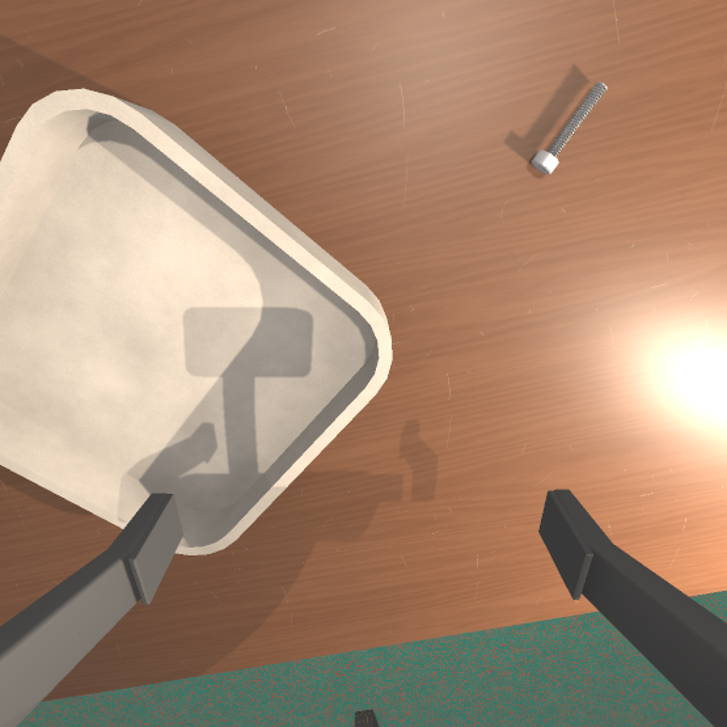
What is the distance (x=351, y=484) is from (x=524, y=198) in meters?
0.21

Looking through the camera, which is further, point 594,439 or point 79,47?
point 594,439

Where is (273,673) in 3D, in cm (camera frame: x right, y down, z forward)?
(-38.5, 132.2, 175.6)

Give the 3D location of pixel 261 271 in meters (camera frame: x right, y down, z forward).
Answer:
(-0.056, -0.050, 0.227)

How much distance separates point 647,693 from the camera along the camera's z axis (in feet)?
6.09

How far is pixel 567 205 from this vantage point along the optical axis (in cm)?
21.9

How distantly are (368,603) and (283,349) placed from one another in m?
0.23

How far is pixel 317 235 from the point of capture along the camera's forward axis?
0.730 feet

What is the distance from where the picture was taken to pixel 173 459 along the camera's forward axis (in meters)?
0.28

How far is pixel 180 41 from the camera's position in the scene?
188 millimetres

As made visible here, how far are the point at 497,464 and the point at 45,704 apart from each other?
257.3 cm

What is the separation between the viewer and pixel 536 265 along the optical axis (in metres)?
0.23

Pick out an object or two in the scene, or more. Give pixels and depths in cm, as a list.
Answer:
- bolt [570, 127]: 19.8 cm
- tray [164, 324]: 23.8 cm

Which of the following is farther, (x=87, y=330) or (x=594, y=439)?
(x=594, y=439)

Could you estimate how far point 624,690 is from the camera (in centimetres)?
184.5

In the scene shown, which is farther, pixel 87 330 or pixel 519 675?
pixel 519 675

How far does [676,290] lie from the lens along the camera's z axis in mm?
238

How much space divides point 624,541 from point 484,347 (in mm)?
203
